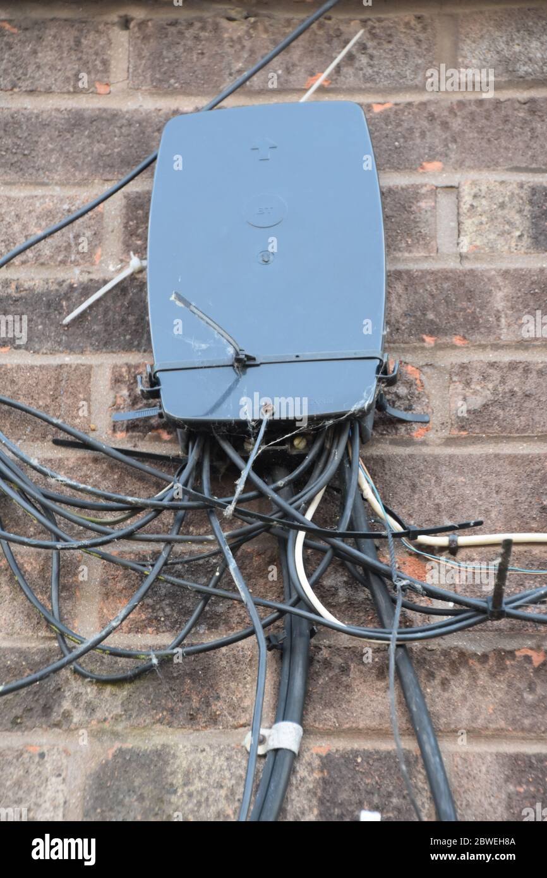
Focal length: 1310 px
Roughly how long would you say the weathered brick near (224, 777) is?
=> The true length of the weathered brick near (224, 777), not its pixel size, is 0.216 meters.
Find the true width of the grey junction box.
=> The grey junction box measures 0.156 meters across.
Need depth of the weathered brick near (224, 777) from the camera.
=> Along the camera's viewing axis, the weathered brick near (224, 777) is 0.846 meters out.
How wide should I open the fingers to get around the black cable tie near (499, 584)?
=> A grasp on the black cable tie near (499, 584) requires a jaw opening of about 0.006 meters.
